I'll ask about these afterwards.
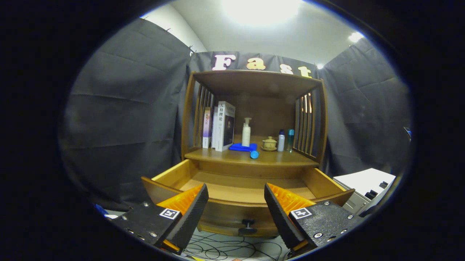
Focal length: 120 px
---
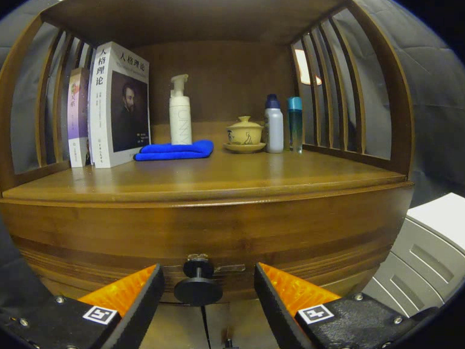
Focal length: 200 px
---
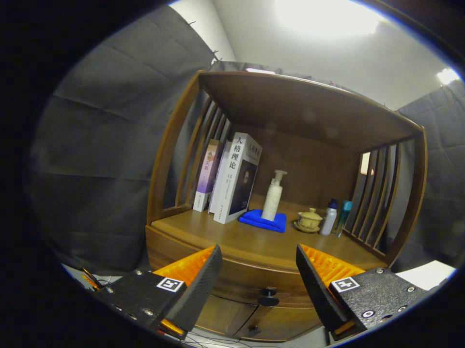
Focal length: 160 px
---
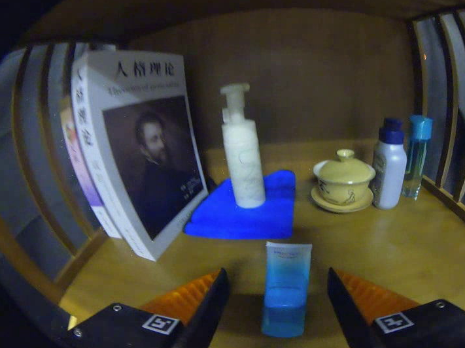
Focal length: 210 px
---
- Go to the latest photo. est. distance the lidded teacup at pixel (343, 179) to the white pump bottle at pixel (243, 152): 125 millimetres.
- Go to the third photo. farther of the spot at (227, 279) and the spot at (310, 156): The spot at (310, 156).
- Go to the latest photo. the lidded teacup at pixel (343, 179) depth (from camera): 226 millimetres.
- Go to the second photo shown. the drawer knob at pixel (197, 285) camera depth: 115 millimetres.
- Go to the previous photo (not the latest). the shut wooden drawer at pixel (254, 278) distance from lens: 214 millimetres.
